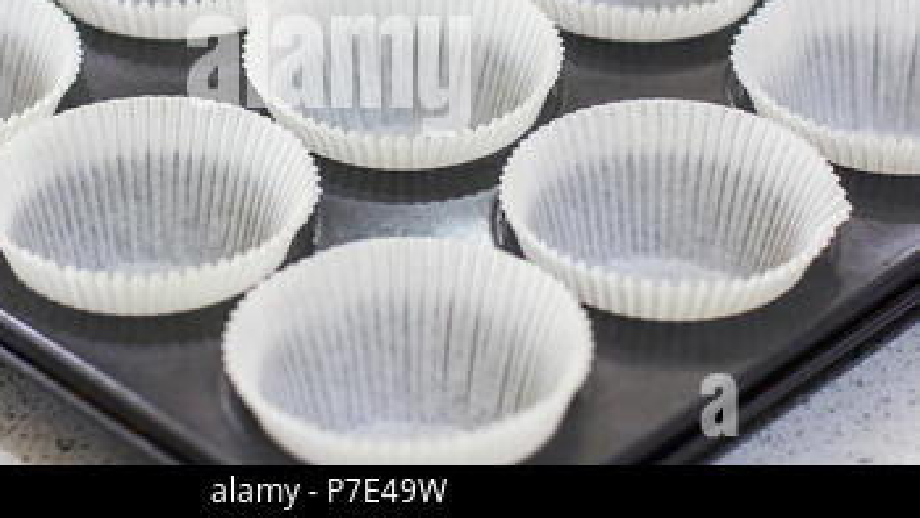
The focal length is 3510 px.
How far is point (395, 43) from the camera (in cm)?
75.7
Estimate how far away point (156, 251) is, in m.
0.724
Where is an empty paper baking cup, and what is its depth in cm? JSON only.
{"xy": [408, 356], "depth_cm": 67.9}
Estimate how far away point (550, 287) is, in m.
0.661
